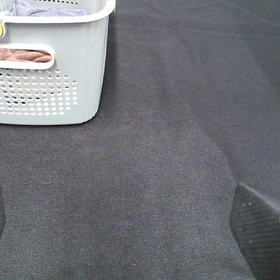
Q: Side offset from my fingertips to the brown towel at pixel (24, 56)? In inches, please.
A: left 5.0
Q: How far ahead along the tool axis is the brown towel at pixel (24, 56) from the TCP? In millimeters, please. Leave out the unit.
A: 308
